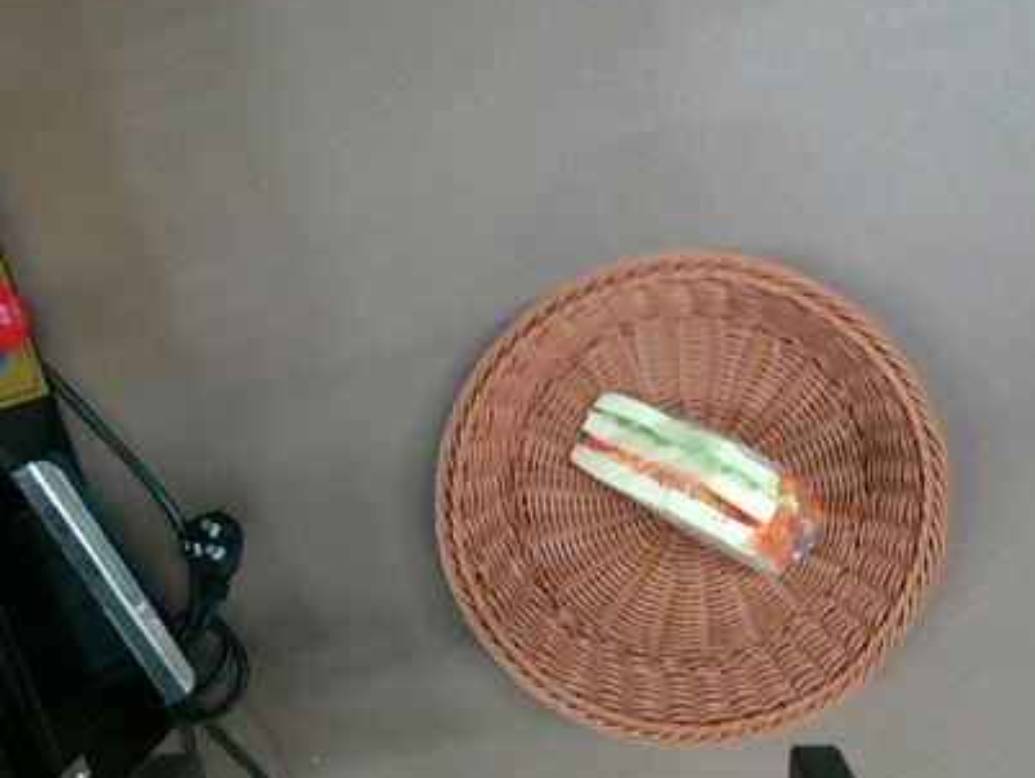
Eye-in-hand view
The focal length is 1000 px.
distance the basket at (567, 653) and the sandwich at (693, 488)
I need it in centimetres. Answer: 15.9 centimetres
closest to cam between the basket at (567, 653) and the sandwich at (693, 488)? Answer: The sandwich
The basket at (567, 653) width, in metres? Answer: 0.294 metres
